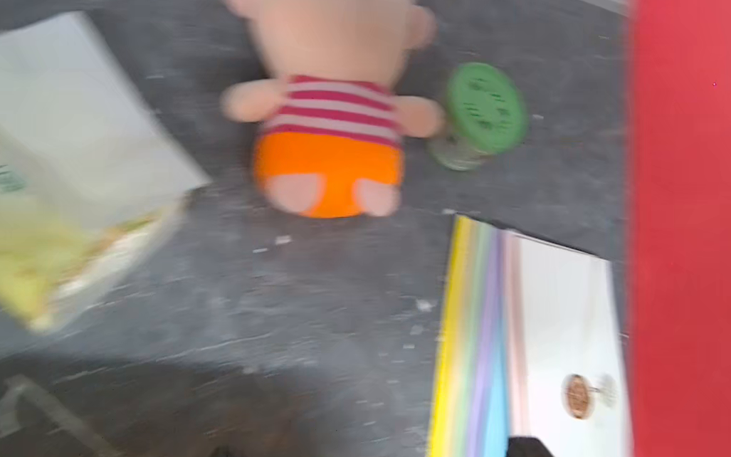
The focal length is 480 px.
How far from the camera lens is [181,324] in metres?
0.286

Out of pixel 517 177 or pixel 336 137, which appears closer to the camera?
pixel 336 137

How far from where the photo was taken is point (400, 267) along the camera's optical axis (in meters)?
0.351

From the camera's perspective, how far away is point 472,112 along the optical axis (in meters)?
0.354

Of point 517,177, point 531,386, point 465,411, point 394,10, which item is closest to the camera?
point 394,10

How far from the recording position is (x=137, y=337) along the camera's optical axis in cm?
27.6

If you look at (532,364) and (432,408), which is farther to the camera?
(532,364)

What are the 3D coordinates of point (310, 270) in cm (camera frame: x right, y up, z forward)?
(-3.6, -2.5, 32.5)

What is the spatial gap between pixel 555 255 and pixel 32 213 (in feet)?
1.214

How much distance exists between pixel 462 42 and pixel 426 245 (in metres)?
0.198

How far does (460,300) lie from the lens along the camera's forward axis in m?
0.363

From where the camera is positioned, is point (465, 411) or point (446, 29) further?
point (446, 29)

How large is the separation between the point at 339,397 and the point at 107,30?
26.9 cm

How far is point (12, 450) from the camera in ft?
0.795

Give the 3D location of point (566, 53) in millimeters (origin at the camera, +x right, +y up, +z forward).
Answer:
(216, 177, 500)

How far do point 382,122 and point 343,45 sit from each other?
5.0 cm

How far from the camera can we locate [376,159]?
294 millimetres

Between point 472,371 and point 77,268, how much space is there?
25.8cm

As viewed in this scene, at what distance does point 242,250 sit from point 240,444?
106 mm

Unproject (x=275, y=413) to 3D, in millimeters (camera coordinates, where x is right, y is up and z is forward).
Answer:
(-53, -102, 292)

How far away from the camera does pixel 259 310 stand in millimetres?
305

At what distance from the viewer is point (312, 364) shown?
0.308 m

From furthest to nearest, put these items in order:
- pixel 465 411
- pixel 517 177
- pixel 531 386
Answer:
pixel 517 177, pixel 531 386, pixel 465 411
